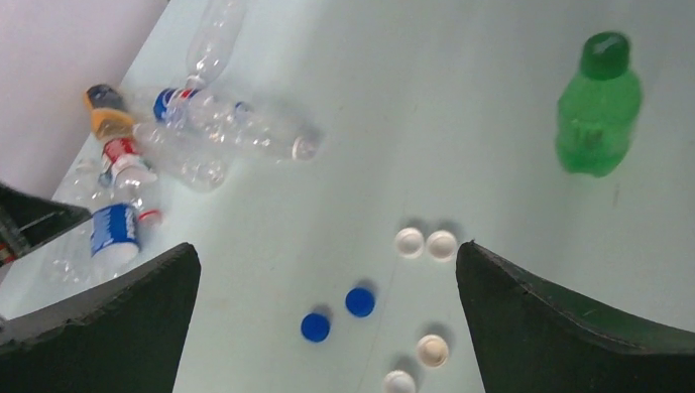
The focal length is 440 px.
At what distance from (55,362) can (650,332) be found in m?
0.101

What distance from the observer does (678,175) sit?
0.407 metres

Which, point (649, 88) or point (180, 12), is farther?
point (180, 12)

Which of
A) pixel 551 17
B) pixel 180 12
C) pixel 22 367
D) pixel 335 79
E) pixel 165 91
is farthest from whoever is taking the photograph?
pixel 180 12

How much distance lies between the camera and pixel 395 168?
1.716 ft

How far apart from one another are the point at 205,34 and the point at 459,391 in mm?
710

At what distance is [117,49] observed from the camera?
868 mm

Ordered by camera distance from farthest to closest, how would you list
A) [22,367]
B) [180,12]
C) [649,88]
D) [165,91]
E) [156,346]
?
[180,12]
[165,91]
[649,88]
[156,346]
[22,367]

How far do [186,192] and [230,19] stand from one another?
1.123 feet

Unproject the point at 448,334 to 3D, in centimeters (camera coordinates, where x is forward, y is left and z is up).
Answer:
(42.3, -9.7, -13.3)

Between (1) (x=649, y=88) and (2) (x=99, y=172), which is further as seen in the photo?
(2) (x=99, y=172)

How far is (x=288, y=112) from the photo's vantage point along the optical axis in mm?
631

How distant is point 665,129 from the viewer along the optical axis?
428mm

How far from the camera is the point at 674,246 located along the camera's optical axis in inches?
15.14

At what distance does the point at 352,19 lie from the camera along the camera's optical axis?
26.19 inches

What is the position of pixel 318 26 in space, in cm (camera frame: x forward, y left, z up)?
(68.7, 4.7, 27.0)

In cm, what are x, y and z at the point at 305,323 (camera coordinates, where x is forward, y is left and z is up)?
(47.5, 4.7, -14.0)

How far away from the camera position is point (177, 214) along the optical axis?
0.628 meters

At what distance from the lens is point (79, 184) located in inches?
27.77

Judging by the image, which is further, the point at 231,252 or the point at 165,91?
the point at 165,91

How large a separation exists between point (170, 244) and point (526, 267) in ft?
1.516

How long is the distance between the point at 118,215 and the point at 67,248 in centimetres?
15.9

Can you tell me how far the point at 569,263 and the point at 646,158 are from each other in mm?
127
